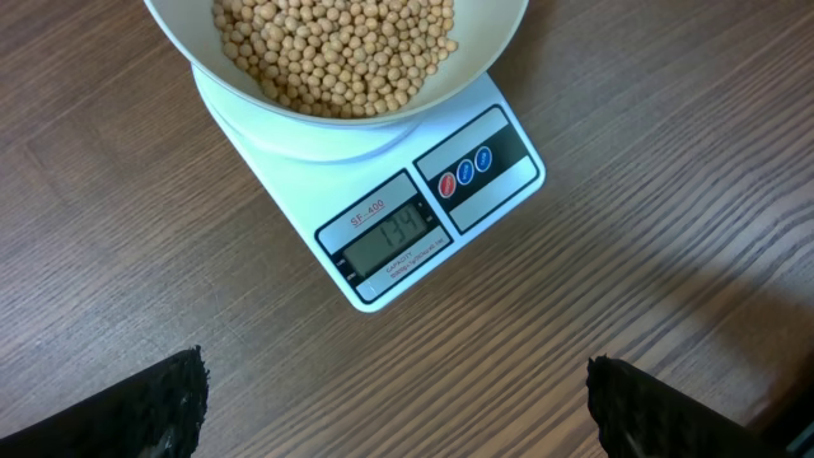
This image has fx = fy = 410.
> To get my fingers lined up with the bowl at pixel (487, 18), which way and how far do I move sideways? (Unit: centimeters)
4.1 centimeters right.
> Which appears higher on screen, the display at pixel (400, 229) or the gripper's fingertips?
The display at pixel (400, 229).
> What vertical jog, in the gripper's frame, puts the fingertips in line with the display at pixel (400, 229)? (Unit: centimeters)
3.9 centimeters down.
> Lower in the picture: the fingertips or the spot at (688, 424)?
The spot at (688, 424).
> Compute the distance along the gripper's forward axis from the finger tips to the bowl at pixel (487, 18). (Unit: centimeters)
16.5 centimeters.
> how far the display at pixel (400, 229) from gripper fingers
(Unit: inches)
6.3 inches.
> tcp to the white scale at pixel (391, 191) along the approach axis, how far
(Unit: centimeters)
16.2 centimeters.
